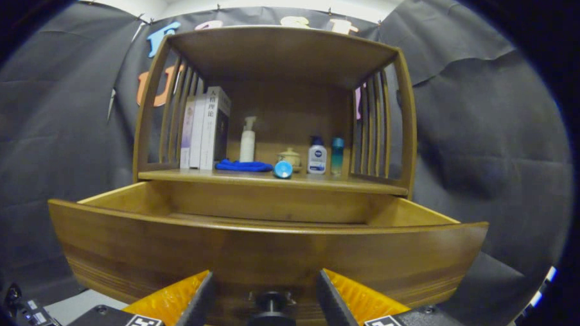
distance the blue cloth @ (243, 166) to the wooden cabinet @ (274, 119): 23.7 cm.
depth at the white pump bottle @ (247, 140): 64.0 cm.
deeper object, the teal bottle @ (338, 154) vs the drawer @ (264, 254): The teal bottle.
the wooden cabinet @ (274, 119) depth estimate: 68.7 cm.
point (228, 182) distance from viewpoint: 34.9 cm.
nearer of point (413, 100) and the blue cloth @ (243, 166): Point (413, 100).
